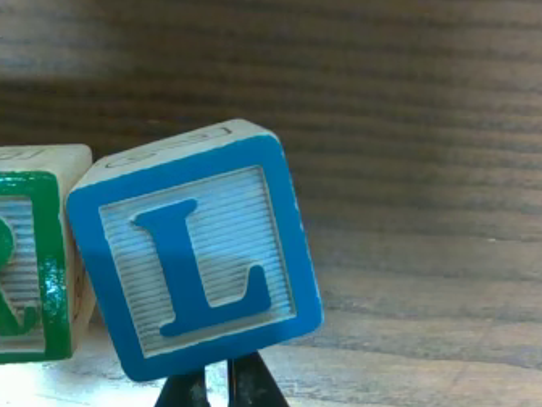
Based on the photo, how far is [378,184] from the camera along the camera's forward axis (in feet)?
0.351

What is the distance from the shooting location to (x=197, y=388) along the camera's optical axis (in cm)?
7.6

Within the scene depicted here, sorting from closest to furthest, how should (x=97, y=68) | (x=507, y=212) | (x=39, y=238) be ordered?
(x=39, y=238) → (x=97, y=68) → (x=507, y=212)

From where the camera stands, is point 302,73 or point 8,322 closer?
point 8,322

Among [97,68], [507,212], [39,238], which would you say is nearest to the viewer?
[39,238]

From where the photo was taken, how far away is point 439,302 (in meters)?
0.115

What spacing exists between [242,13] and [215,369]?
6.2 cm

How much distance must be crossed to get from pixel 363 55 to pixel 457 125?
24 mm

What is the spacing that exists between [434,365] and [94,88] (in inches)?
3.60

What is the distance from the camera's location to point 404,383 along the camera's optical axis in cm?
11.8

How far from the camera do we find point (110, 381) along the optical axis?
0.343ft

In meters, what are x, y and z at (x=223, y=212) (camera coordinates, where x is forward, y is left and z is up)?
(0.070, 0.007, -0.001)

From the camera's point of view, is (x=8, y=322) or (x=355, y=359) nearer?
(x=8, y=322)

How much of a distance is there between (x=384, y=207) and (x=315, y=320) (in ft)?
0.129

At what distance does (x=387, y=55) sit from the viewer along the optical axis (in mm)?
102

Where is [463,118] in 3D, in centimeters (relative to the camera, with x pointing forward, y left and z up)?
(10.7, -3.7, 1.7)

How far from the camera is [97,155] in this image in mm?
95

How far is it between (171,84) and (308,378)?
0.067 m

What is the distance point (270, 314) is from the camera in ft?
0.245

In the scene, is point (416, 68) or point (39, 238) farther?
point (416, 68)

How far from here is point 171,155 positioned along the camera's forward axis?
71 millimetres

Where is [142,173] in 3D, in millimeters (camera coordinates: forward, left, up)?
(67, 17, 4)
